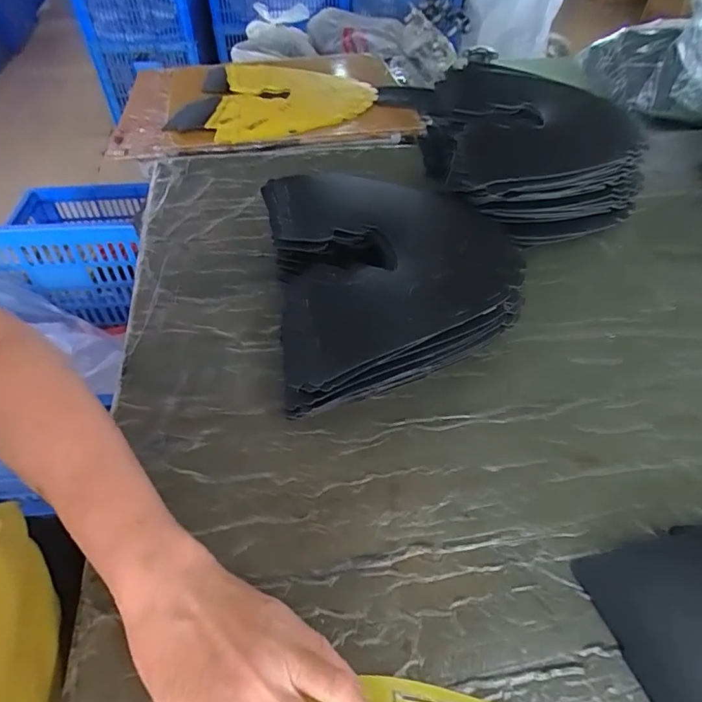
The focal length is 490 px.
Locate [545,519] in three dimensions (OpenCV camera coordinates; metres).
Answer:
(0.144, 0.124, 0.360)

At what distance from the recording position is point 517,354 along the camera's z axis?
0.459m

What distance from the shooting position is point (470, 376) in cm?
44.2

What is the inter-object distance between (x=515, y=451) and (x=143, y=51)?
219.5 centimetres

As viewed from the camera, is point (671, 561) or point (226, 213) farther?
point (226, 213)

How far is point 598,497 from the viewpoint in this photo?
1.222 feet

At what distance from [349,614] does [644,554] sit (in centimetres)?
21.0

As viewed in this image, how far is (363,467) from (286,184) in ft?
0.964

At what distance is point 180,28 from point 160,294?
1.890 metres

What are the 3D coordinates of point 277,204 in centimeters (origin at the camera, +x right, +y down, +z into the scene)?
(-7.2, -14.4, 47.6)

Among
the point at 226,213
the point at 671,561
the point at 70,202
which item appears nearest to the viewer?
the point at 671,561

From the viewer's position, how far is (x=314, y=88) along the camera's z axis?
0.807 meters

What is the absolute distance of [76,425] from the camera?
1.009 feet

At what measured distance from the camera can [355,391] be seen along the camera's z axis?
36.9cm

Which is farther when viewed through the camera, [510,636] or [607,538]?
[607,538]

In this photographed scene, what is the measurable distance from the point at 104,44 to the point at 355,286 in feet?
6.713

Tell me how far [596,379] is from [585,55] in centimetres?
78.8

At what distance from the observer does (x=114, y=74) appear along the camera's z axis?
6.272ft

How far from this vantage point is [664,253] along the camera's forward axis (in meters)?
0.556

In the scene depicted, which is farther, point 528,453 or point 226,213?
point 226,213

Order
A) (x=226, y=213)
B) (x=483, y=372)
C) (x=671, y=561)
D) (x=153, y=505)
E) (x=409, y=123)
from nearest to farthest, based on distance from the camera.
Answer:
(x=153, y=505) < (x=671, y=561) < (x=483, y=372) < (x=226, y=213) < (x=409, y=123)

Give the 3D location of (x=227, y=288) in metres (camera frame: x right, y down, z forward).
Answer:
(-0.128, -0.065, 0.504)

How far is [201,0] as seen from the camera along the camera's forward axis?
73.38 inches
